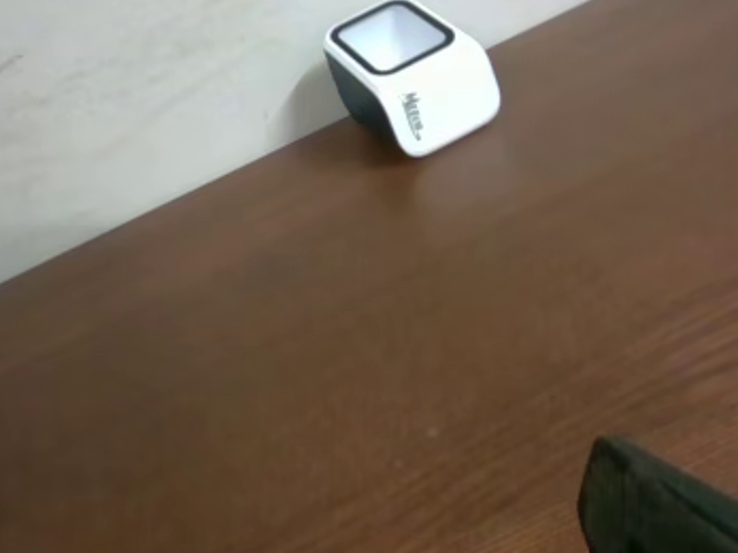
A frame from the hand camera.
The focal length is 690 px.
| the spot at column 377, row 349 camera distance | 38.1 centimeters |
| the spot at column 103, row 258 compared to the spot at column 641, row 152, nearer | the spot at column 641, row 152 |
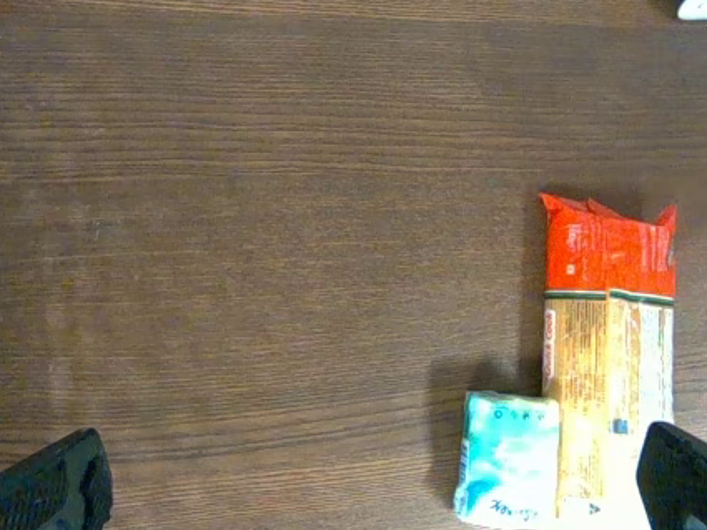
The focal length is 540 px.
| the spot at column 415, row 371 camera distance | 33.7 centimeters |
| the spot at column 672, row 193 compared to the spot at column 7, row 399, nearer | the spot at column 7, row 399 |
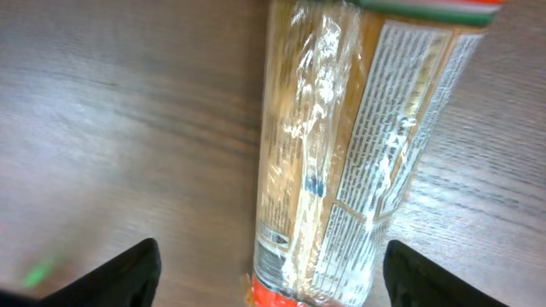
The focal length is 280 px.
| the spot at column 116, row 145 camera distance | 18.2 centimeters |
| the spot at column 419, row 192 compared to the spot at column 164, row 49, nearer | the spot at column 164, row 49 |
